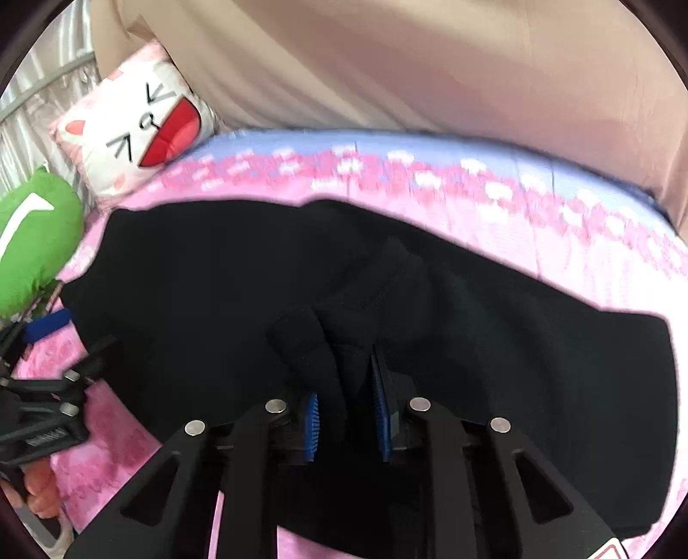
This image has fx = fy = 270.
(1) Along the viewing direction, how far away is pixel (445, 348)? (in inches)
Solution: 5.0
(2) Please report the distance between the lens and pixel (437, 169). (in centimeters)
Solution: 31.2
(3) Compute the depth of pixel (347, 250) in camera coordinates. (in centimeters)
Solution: 19.7
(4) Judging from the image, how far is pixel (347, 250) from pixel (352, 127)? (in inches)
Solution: 13.4
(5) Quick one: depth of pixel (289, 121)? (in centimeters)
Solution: 44.7
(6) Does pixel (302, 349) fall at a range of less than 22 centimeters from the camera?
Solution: Yes
